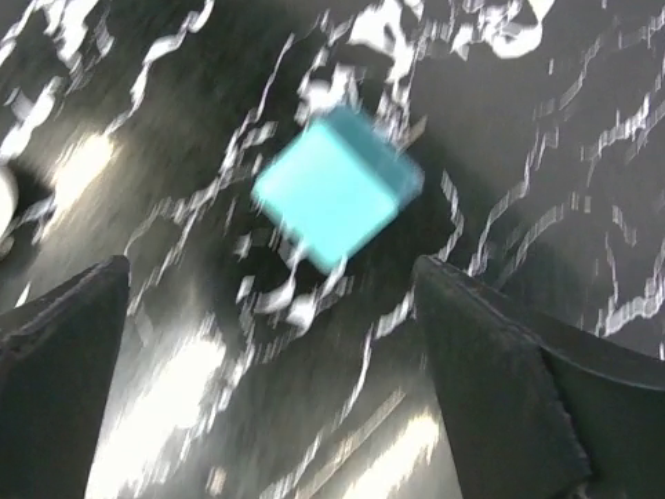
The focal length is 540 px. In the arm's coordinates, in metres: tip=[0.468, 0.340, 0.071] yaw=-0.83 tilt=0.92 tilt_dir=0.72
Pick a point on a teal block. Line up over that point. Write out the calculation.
Teal block: pixel (333, 189)
Spot straight below the gripper: (267, 256)
Offset right in the image: about 0.022 m
Offset up in the image: about 0.024 m
Image right, in the arm's axes = (cos(yaw), sin(yaw)) = (cos(-0.83), sin(-0.83)) = (0.675, -0.738)
Image up, in the arm's axes = (-sin(yaw), cos(yaw)) = (0.738, 0.675)
Move = offset right * image right + offset up * image up = 0.022 * (0.675, -0.738) + 0.024 * (0.738, 0.675) = (0.033, 0.000) m
New position = tip + move = (0.468, 0.340) + (0.033, 0.000) = (0.501, 0.340) m
Length of the move = sqrt(0.033^2 + 0.000^2) = 0.033 m
Lined up before moving (within 0.02 m)? 0.033 >= 0.02, so no
